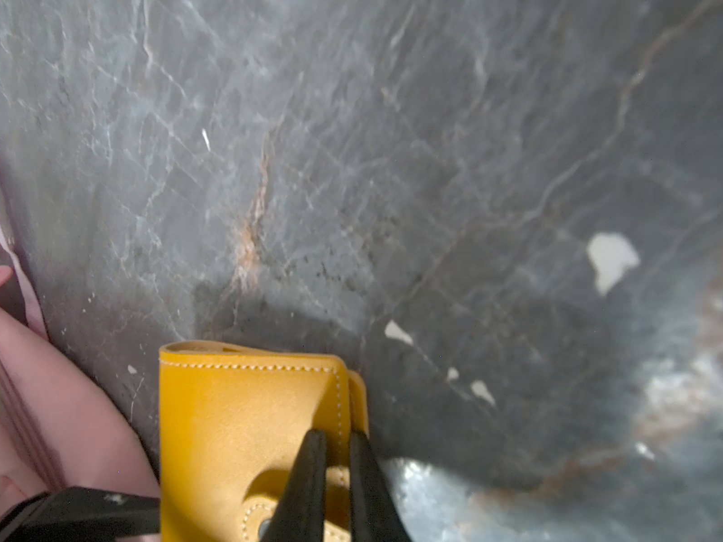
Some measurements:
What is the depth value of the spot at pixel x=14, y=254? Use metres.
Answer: 0.20
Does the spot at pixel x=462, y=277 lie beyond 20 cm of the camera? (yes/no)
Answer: No.
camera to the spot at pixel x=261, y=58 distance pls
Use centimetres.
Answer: 8
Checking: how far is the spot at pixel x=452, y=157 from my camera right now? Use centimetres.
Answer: 7
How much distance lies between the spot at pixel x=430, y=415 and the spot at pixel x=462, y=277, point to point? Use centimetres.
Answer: 4
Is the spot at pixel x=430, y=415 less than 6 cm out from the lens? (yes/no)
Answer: No.
